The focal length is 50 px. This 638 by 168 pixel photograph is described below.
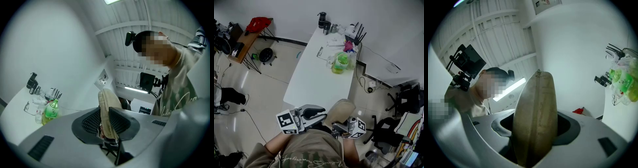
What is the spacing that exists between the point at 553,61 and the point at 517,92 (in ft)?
6.086

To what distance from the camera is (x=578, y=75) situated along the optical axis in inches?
33.82

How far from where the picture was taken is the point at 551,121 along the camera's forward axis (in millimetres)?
63

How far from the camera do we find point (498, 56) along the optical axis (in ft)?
3.665

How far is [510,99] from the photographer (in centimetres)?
209.8

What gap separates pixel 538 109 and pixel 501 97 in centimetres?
169.7

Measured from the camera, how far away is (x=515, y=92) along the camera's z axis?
2076mm

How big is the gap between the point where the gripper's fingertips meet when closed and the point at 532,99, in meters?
0.043

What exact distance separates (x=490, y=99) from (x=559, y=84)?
8.316 feet

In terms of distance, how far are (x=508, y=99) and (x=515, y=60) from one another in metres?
1.641

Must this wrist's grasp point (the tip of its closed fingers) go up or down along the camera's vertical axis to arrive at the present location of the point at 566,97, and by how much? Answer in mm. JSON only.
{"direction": "down", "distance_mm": 381}

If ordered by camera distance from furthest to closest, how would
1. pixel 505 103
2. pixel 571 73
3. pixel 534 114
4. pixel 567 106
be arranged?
1. pixel 505 103
2. pixel 567 106
3. pixel 571 73
4. pixel 534 114

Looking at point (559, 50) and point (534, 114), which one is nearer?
point (534, 114)

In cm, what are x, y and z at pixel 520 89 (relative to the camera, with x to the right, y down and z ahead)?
(-59.4, 22.3, 220.3)

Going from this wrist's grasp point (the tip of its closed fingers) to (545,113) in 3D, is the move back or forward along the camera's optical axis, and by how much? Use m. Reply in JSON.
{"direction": "back", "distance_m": 0.040}

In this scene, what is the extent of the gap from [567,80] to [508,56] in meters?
1.831

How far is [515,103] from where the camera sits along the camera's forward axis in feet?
7.534

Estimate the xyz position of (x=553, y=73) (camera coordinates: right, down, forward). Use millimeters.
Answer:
(610, -367, 1451)

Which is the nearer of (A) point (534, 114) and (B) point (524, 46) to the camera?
(A) point (534, 114)

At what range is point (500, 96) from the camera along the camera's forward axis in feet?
4.366

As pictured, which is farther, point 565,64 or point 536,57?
point 536,57

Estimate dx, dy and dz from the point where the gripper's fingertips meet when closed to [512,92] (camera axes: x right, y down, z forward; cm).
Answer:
(-91.8, 25.0, 187.1)

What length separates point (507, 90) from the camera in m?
1.402

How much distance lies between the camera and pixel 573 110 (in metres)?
1.457

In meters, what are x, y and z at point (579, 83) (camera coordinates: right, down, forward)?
(1.047, -0.039, 0.920)

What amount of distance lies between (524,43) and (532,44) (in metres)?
0.333

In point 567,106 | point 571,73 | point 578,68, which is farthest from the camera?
point 567,106
